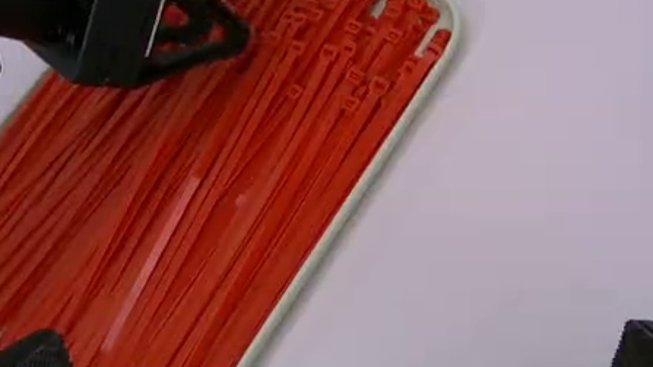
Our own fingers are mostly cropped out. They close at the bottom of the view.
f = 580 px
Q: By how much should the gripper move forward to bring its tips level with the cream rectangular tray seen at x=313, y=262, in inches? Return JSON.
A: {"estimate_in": 6.1}
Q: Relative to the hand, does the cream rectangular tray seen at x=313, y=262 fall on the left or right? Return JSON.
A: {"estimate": "left"}
